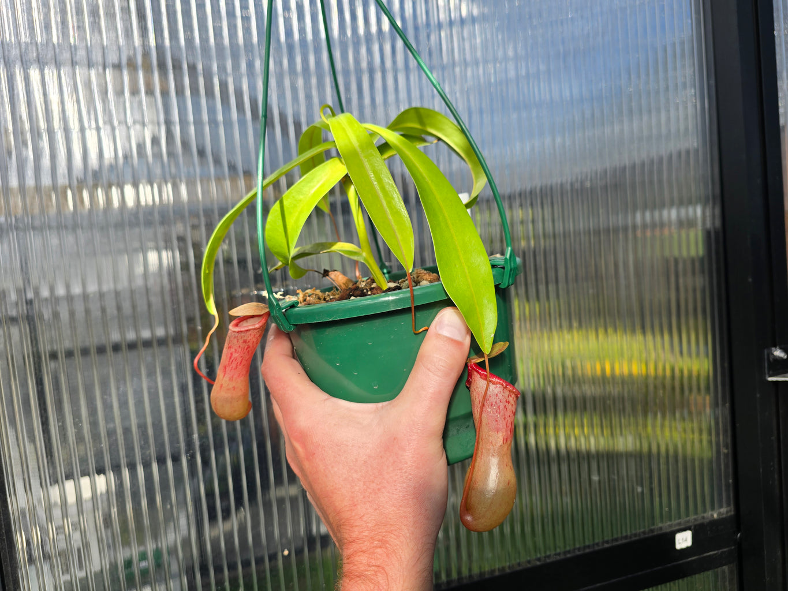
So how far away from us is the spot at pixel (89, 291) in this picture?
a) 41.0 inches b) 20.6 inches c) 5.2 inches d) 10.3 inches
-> b) 20.6 inches
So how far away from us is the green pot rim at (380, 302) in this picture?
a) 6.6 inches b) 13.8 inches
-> b) 13.8 inches
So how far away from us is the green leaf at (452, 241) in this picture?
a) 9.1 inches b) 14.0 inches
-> b) 14.0 inches
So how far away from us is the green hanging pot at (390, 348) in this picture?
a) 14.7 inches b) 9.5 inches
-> a) 14.7 inches
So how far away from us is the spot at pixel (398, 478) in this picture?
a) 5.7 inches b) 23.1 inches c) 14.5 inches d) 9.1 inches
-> c) 14.5 inches
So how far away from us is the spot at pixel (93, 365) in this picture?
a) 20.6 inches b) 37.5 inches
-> a) 20.6 inches
